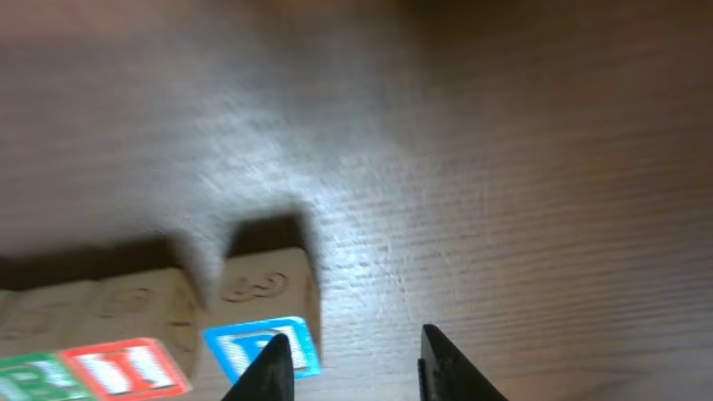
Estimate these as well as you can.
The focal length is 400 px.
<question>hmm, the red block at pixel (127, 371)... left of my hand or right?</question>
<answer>left</answer>
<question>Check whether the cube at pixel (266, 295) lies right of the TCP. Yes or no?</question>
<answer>no</answer>
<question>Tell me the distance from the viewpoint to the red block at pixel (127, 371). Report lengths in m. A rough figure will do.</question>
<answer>0.12 m</answer>
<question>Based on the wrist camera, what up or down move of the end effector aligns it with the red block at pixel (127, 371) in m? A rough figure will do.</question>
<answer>0.02 m down</answer>
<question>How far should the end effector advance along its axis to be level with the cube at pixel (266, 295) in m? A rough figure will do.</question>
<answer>0.03 m</answer>
